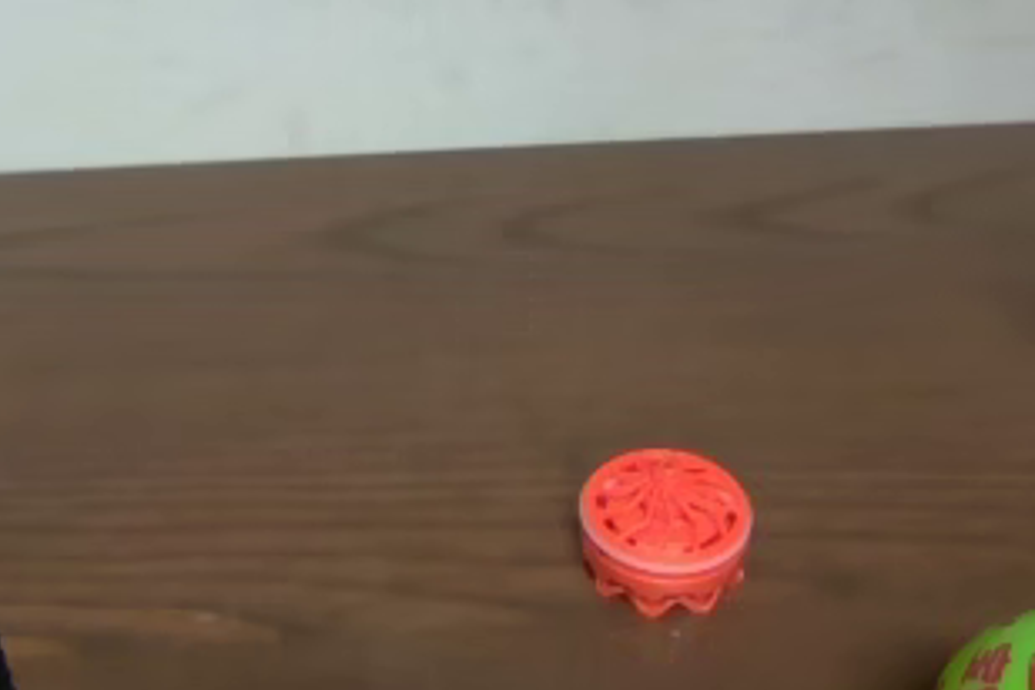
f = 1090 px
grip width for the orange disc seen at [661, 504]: 4.9 centimeters.
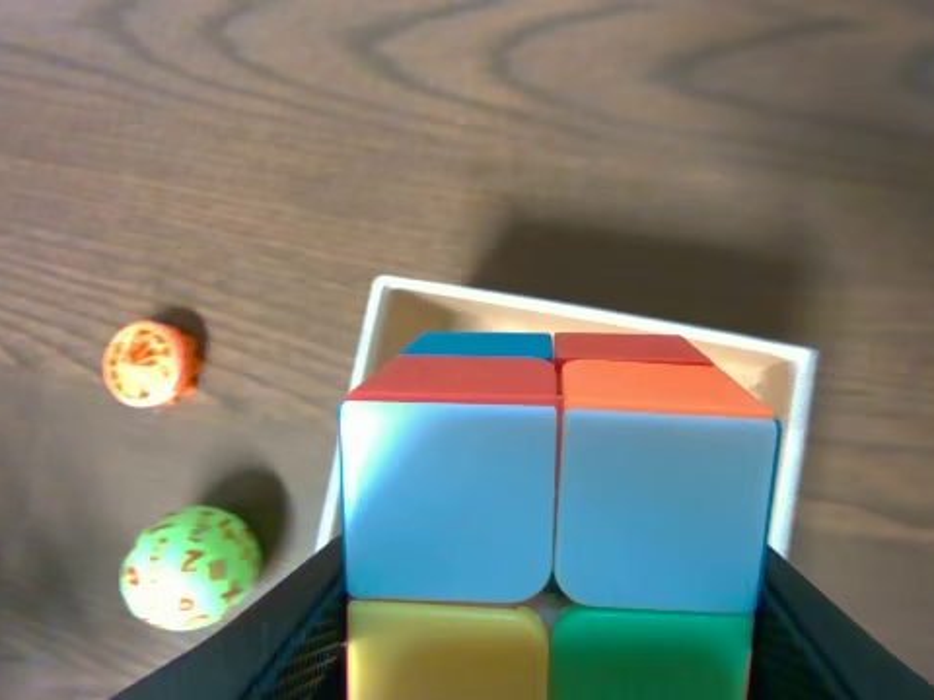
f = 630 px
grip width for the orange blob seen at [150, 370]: 5.5 centimeters.
